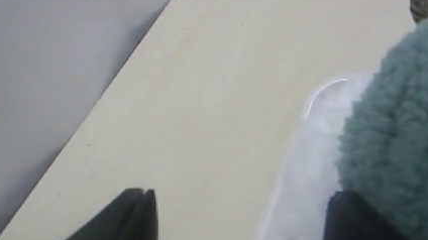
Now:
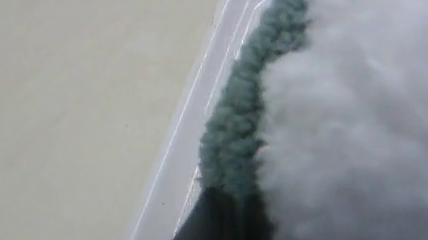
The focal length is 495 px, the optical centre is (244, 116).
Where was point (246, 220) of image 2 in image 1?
on the gripper
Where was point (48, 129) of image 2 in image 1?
[235, 236]
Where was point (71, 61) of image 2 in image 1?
[243, 179]
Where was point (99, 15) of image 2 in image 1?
[258, 139]
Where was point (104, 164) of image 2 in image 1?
out of view
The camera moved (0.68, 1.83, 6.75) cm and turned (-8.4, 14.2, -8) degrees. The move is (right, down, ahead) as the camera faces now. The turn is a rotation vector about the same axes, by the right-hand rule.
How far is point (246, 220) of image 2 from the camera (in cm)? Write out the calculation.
In image 1: it moves with the camera, so can't triangulate
Depth by eye ≈ 10.0 cm
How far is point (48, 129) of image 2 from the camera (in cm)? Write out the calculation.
In image 1: (235, 236)
Lens distortion: small
With the camera's turn undone = (235, 236) rotated by (8.4, -14.2, 8) degrees = (99, 153)
Shift in x = 99 - 48 = 51 px
Pixels from centre = 99 - 244 = -145 px
Depth = (focal length * move right - pixels from centre * move ahead) / shift = (495 * 0.68 - (-145) * 6.75) / 51 = (336.6 - (-978.75)) / 51 = 1315.35 / 51 = 25.8 cm
